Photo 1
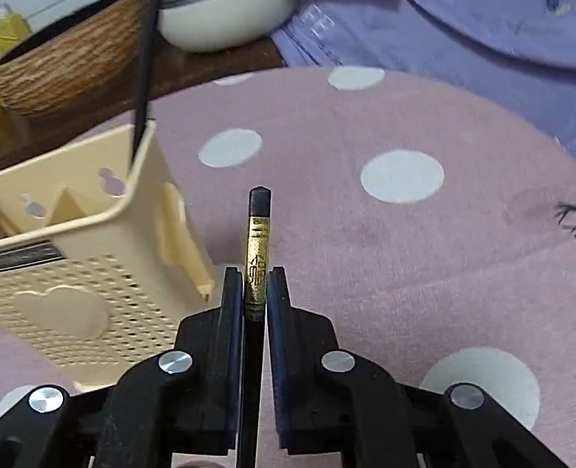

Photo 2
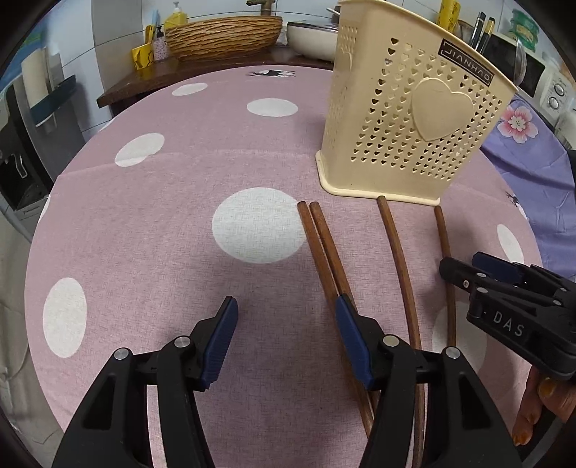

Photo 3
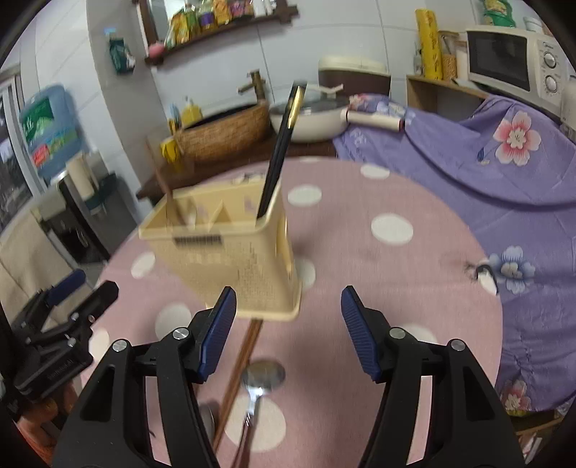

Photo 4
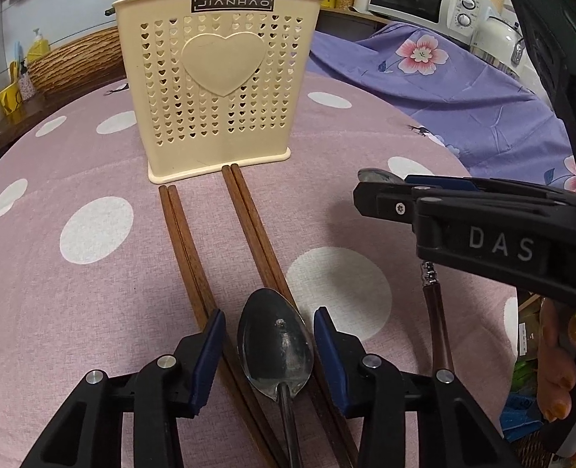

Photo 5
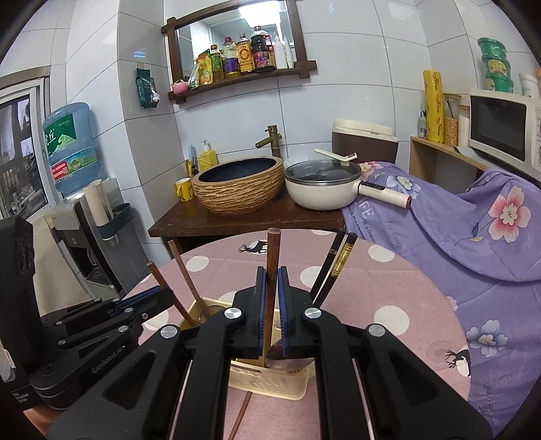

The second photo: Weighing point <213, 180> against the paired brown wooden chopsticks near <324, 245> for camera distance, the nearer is the paired brown wooden chopsticks near <324, 245>.
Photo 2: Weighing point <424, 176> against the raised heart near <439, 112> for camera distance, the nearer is the raised heart near <439, 112>.
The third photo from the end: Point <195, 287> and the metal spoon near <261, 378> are 13 centimeters apart.
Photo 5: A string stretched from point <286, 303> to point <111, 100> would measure 101 centimeters.
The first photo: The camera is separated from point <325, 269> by 30 centimeters.
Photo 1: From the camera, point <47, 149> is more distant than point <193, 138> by 17 centimeters.
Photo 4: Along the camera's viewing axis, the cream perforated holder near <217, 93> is 16 centimeters out.
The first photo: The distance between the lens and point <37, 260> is 16 centimeters.
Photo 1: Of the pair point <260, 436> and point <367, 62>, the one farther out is point <367, 62>.
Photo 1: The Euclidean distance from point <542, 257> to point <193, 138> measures 39 centimeters.
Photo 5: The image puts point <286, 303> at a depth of 9 centimeters.
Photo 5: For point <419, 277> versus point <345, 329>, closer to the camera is point <345, 329>.
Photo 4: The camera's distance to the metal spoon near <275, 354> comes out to 11 centimeters.
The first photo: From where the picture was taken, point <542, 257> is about 25 centimeters away.
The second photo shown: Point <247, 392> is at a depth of 10 centimeters.
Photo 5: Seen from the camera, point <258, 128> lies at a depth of 99 centimeters.
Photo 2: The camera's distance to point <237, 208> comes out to 16 centimeters.
